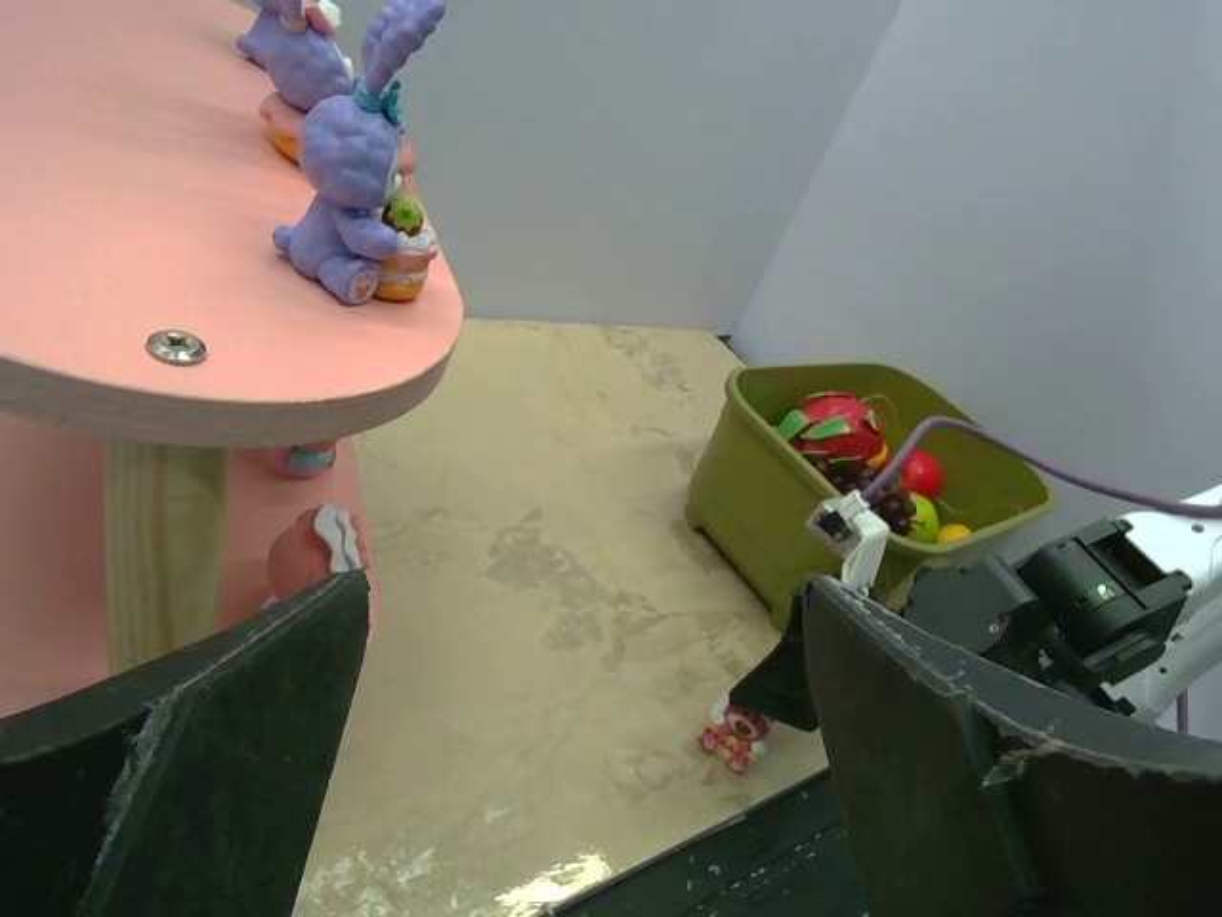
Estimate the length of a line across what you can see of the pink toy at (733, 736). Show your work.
True size ≈ 5.1 cm
Opposite edges: (709, 724), (765, 752)
Size in the image = √((765 - 709)² + (752 - 724)²) = 63 px
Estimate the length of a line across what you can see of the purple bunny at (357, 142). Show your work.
True size ≈ 2.8 cm
Opposite edges: (301, 128), (399, 154)
Size in the image = √((399 - 301)² + (154 - 128)²) = 101 px
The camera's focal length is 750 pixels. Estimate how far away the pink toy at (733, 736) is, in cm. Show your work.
Depth = focal length · true size / size in the image = 750 · 5.1 / 63 = 60.7 cm
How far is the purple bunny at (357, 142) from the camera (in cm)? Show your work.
Depth = focal length · true size / size in the image = 750 · 2.8 / 101 = 20.8 cm
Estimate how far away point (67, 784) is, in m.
0.07
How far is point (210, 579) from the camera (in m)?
0.22
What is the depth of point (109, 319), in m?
0.18
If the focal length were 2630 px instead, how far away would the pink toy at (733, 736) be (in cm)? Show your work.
Depth = focal length · true size / size in the image = 2630 · 5.1 / 63 = 212.9 cm
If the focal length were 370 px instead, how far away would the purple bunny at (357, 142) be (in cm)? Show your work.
Depth = focal length · true size / size in the image = 370 · 2.8 / 101 = 10.3 cm
